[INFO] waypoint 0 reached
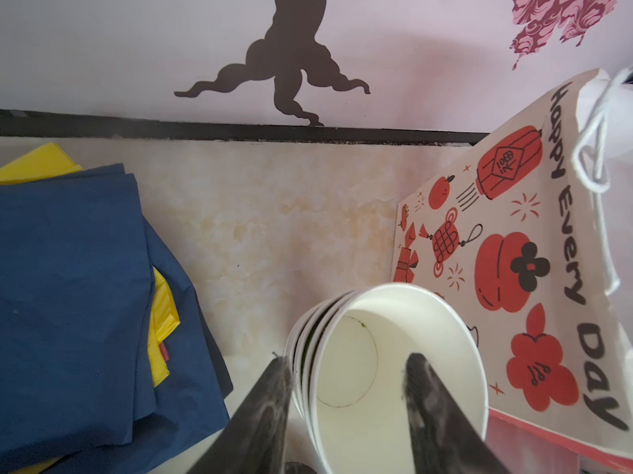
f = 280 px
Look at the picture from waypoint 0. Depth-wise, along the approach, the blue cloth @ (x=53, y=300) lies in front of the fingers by 11 cm.
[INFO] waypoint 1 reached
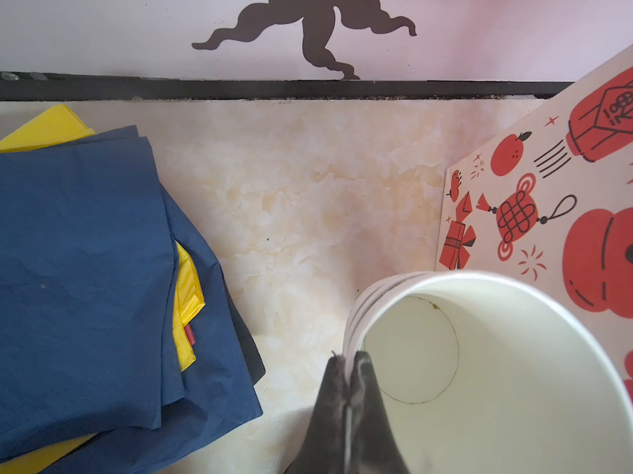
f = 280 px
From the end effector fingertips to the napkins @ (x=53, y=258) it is 25 cm.
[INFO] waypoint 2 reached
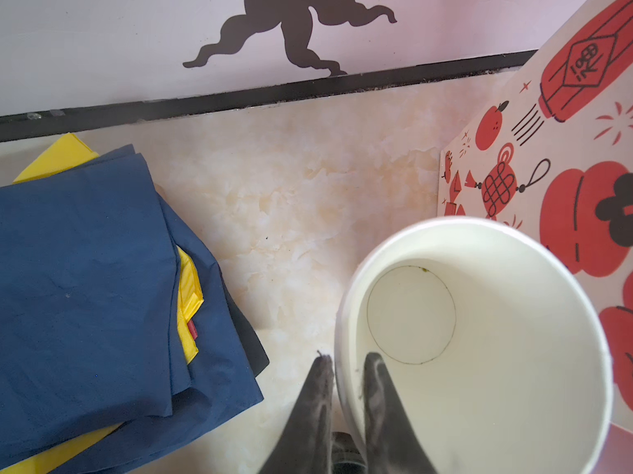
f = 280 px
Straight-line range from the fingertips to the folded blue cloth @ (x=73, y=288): 28 cm.
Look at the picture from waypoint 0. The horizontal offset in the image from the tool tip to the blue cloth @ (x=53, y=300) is 24 cm left.
